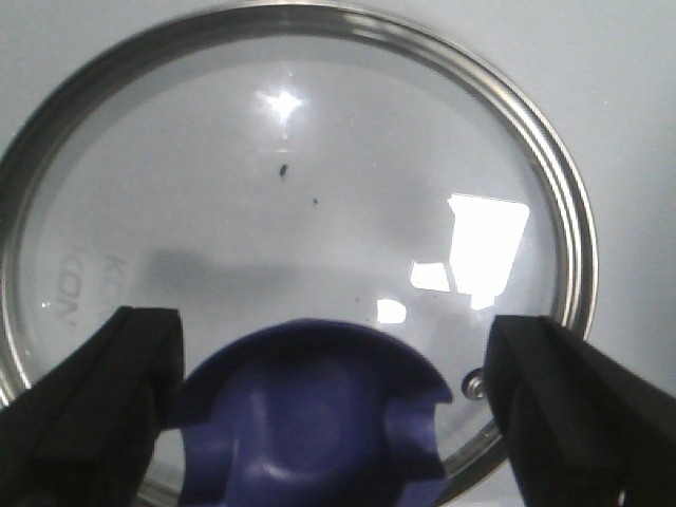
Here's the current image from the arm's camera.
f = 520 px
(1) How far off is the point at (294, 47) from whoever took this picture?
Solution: 13.4 centimetres
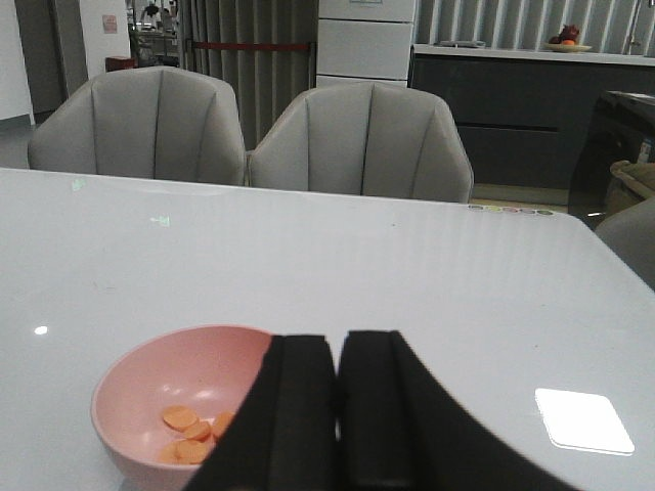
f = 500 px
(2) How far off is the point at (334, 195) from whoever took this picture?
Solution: 87.9 centimetres
